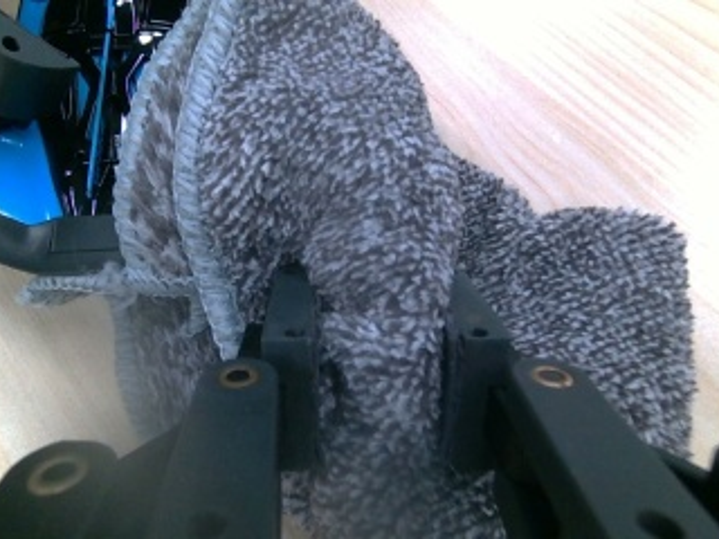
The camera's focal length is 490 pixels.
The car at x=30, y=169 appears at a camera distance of 0.10 metres.
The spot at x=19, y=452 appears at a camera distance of 0.11 metres.
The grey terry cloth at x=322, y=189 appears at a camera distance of 0.07 metres.
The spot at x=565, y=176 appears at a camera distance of 0.15 metres.
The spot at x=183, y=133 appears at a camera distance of 0.08 metres.
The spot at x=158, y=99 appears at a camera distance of 0.08 metres.
